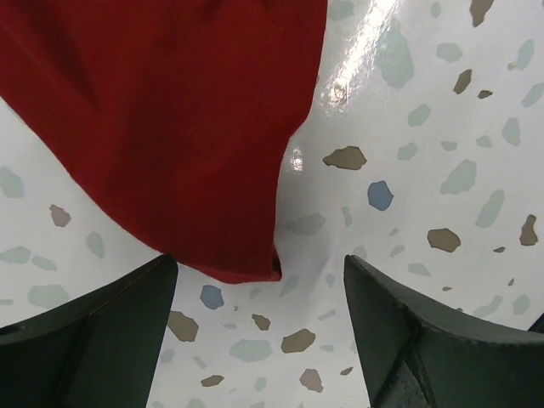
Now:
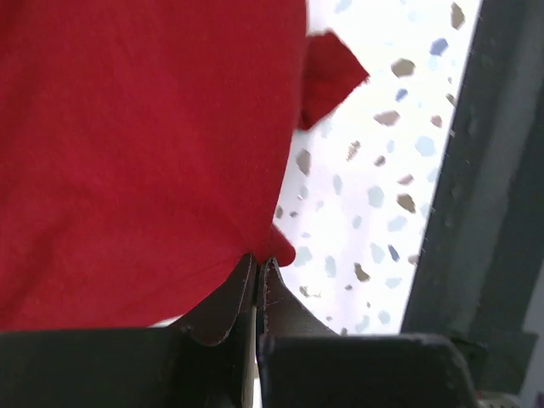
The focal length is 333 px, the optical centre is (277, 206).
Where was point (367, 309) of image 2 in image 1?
[505, 289]
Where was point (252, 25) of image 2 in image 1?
out of view
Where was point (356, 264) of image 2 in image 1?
[530, 216]
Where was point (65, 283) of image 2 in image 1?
out of view
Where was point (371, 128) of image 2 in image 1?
out of view
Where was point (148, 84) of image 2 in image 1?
out of view
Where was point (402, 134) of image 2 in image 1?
out of view
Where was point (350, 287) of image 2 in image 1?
[501, 250]
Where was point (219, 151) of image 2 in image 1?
out of view
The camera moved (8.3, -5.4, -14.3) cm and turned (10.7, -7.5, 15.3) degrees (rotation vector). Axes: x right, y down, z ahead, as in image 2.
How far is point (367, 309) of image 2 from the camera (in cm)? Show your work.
In image 1: (505, 289)
Lens distortion: small
With the camera's turn undone = (505, 289) rotated by (-10.7, 7.5, -15.3) degrees = (616, 290)
Disparity in x = 616 − 367 = 249 px
Pixels from centre = 616 − 277 = 339 px
Depth = (focal length × move right − pixels from centre × move ahead) / disparity = (333 × 8.3 − 339 × (-14.3)) / 249 = (2763.9 − (-4847.7)) / 249 = 7611.6 / 249 = 30.6 cm
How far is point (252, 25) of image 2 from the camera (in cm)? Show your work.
In image 1: out of view, so can't triangulate
Estimated depth ≈ 23.3 cm
